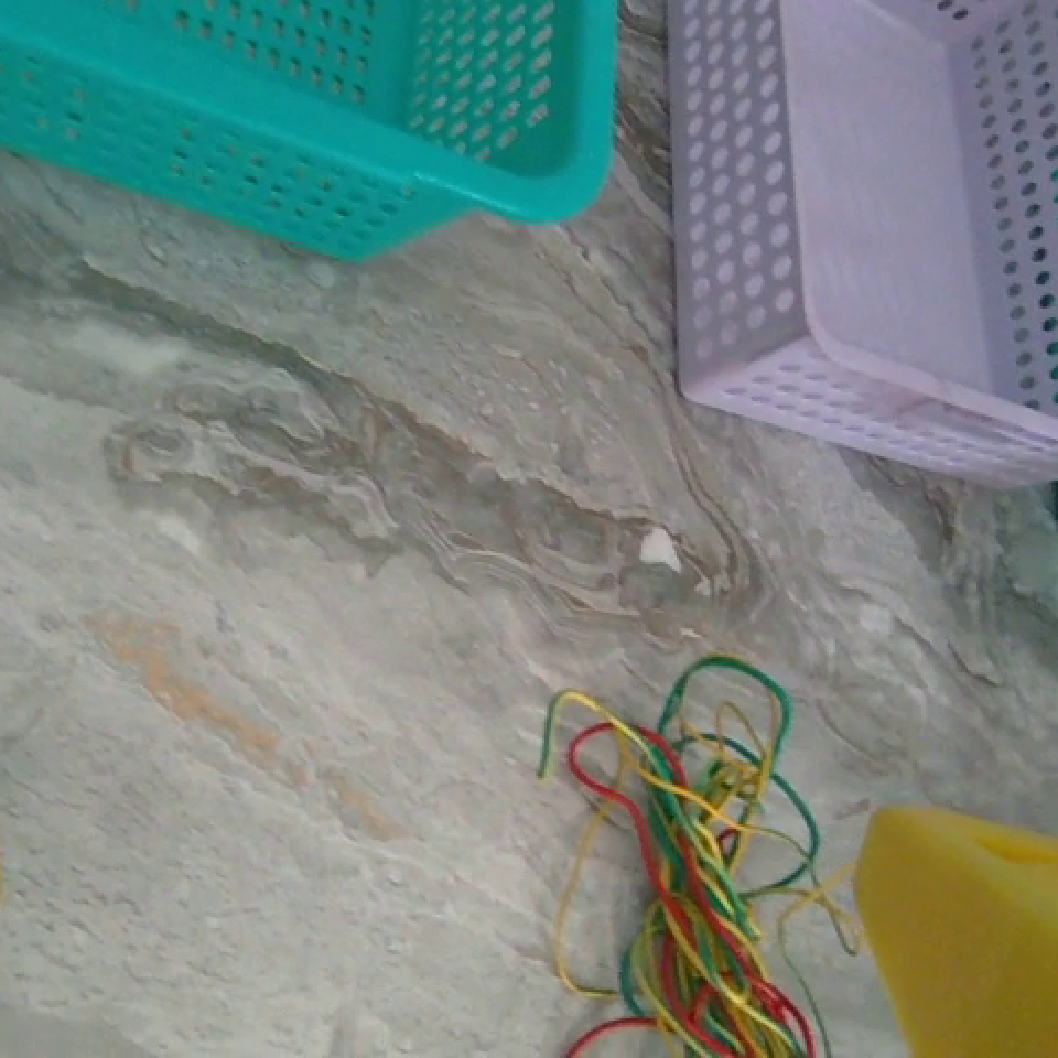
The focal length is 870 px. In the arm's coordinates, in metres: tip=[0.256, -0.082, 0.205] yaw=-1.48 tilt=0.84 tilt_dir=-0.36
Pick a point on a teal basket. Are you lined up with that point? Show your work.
Teal basket: pixel (340, 126)
Where the gripper would land if lowered vertically: (148, 812)
Error right in the image ≈ 0.016 m
Error up in the image ≈ 0.167 m
Image right, in the arm's axes = (cos(yaw), sin(yaw)) = (cos(-1.48), sin(-1.48)) = (0.091, -0.996)
Image up, in the arm's axes = (-sin(yaw), cos(yaw)) = (0.996, 0.091)
Move = error right * image right + error up * image up = 0.016 * (0.091, -0.996) + 0.167 * (0.996, 0.091) = (0.168, -0.001) m
Goal = tip + move = (0.256, -0.082) + (0.168, -0.001) = (0.424, -0.083) m
Length of the move = sqrt(0.168^2 + (-0.001)^2) = 0.168 m
Lined up (within 0.02 m)? 0.168 >= 0.02, so no
